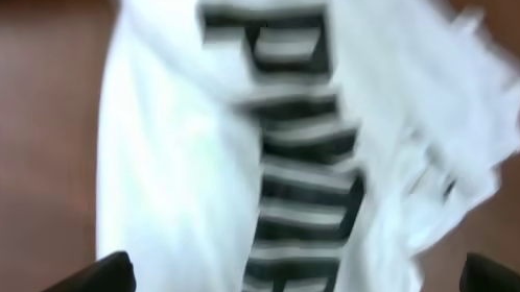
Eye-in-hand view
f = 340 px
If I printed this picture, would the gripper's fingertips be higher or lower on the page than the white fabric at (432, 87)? lower
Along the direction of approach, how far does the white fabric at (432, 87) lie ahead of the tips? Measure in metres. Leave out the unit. 0.250
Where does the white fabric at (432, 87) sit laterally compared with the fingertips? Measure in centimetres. right: 12.9
